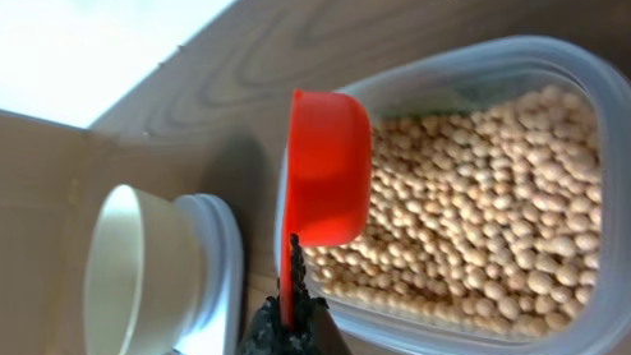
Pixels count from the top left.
depth from camera for the spot at pixel <441, 59>
17.7 cm
Is the spot at pixel <92, 110> nearer to the camera than the spot at pixel <552, 52>, or the other way round?
the spot at pixel <552, 52>
From the camera, how far is the spot at pixel <381, 244>?
20.9 cm
